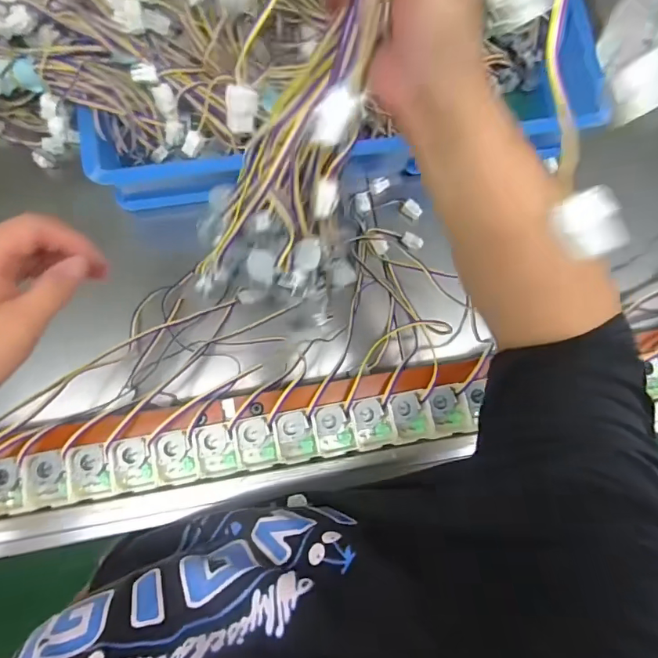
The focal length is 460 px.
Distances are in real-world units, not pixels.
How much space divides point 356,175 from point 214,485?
426 millimetres

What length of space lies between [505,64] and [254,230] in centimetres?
47.7

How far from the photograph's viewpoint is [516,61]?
61.6 cm

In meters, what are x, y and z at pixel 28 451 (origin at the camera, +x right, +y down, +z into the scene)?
(-0.254, 0.104, 0.370)

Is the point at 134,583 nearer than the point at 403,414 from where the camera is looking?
Yes

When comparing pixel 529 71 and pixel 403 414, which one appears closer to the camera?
pixel 403 414

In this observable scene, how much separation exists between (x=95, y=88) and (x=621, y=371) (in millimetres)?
517

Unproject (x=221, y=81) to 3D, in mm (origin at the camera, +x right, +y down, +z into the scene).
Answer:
(-110, -244, 462)

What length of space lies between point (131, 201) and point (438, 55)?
1.445ft

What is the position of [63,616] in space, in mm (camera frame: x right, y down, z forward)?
(-157, 170, 257)

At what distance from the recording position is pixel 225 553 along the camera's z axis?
0.953 ft

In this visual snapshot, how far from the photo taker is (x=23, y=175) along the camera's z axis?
63.3 centimetres

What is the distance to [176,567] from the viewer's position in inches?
11.02

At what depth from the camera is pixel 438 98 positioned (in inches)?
9.37

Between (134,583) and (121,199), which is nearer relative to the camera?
(134,583)

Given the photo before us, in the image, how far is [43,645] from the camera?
236 millimetres

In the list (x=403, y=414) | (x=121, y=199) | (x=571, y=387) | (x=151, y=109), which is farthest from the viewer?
(x=121, y=199)

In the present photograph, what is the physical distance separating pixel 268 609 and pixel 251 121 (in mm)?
277

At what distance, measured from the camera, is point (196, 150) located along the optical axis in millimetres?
482

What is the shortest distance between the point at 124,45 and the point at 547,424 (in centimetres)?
49.3

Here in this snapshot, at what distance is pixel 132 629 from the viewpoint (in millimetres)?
240

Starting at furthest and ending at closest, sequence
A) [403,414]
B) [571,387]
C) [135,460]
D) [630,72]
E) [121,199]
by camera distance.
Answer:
[630,72]
[121,199]
[403,414]
[135,460]
[571,387]

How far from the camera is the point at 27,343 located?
234 mm
